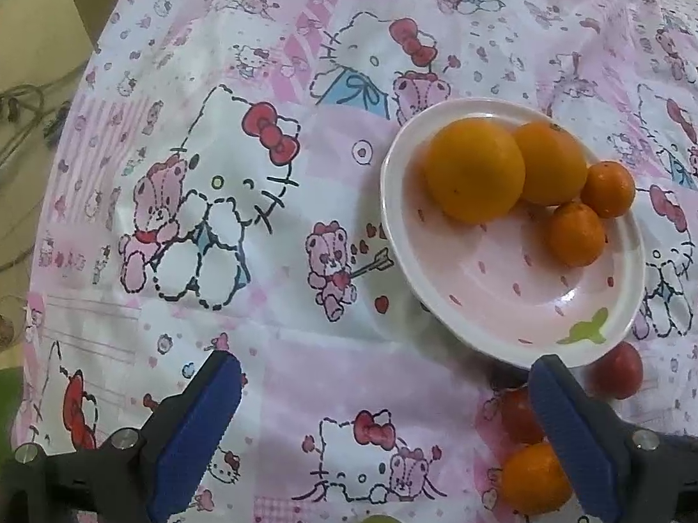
estimated depth of the mandarin seen at (472, 162): 0.210 m.
estimated depth of the plate seen at (489, 280): 0.239 m.
estimated depth of the patterned bedspread seen at (323, 0): 0.302 m.
breadth of the mandarin seen at (472, 162): 0.060 m.
